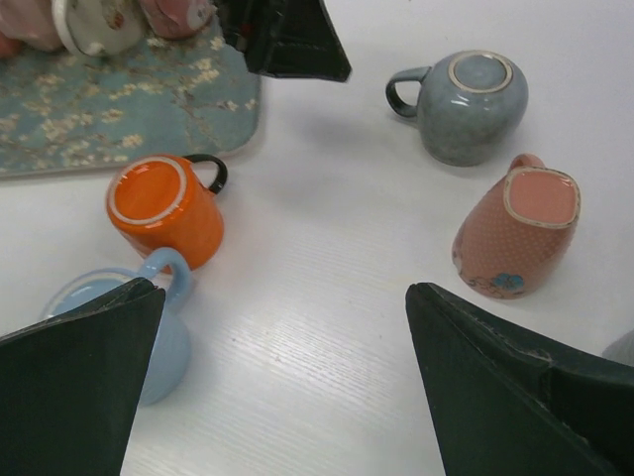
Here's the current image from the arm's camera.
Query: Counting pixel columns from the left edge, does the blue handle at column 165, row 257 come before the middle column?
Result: Yes
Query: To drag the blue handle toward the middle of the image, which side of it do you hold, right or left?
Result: Right
